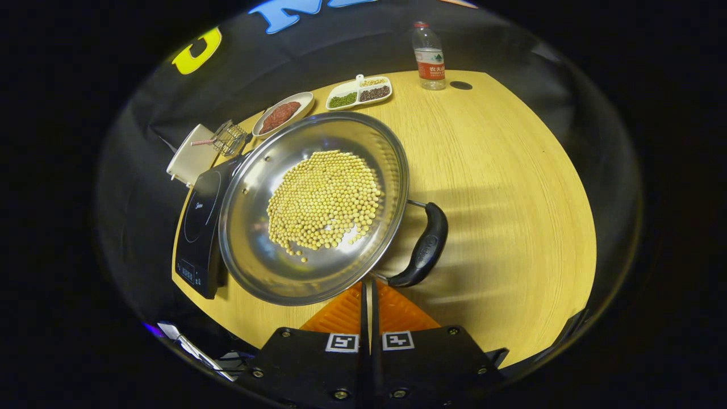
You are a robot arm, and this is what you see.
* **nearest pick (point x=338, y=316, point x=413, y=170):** point x=338, y=316
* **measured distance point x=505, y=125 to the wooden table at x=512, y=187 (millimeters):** 156
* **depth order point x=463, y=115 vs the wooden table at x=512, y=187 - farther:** point x=463, y=115
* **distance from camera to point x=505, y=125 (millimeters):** 221
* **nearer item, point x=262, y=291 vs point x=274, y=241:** point x=262, y=291
